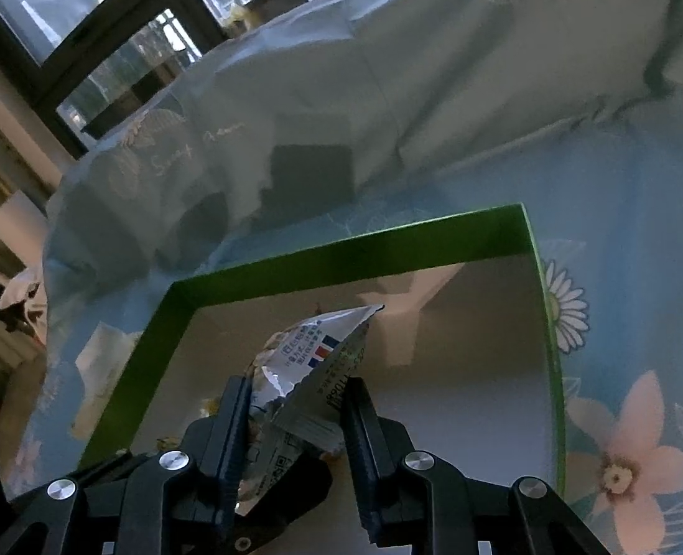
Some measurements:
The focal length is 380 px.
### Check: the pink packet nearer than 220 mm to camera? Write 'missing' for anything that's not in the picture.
missing

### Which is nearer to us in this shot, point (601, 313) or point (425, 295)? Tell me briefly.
Point (601, 313).

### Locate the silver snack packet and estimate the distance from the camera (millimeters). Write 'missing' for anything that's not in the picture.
(307, 394), 103 mm

